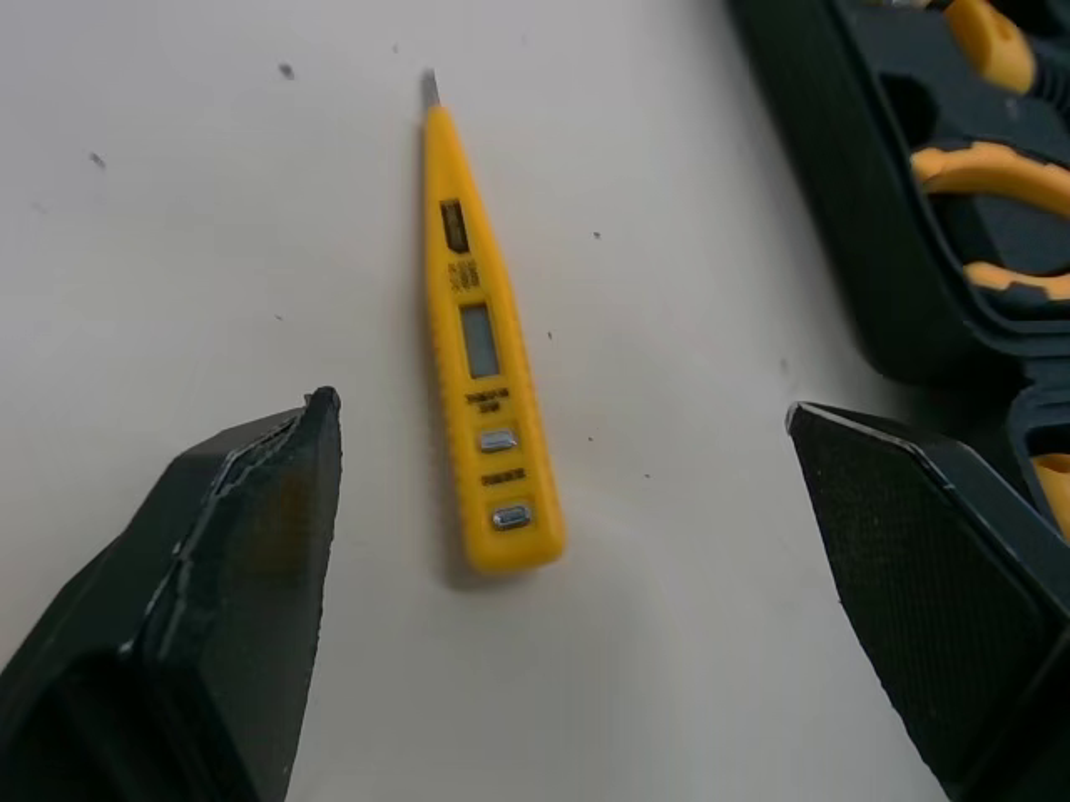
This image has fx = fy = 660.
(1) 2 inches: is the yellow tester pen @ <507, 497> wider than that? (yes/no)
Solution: No.
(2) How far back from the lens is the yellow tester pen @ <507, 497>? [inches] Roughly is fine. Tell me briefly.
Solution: The camera is 5 inches from the yellow tester pen @ <507, 497>.
